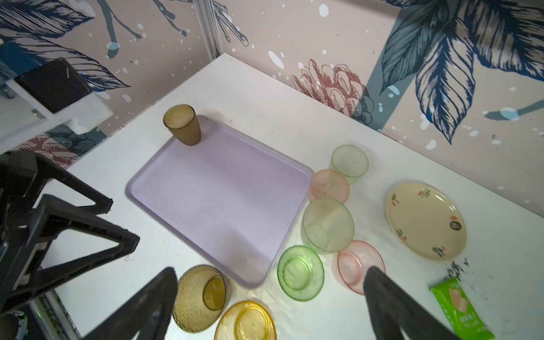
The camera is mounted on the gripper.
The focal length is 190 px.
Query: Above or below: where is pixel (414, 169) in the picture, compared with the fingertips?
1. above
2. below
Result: 1
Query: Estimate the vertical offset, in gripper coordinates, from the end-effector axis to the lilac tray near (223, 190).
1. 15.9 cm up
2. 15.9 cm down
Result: 2
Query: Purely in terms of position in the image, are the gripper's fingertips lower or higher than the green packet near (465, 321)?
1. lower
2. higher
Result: 2
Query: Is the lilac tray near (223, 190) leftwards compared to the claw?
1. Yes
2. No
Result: 1
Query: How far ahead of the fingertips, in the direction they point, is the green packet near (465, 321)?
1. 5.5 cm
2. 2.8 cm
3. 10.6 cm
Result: 3
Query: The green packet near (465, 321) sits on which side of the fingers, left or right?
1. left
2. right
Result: 2
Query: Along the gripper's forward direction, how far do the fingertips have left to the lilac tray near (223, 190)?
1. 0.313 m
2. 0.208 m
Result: 1
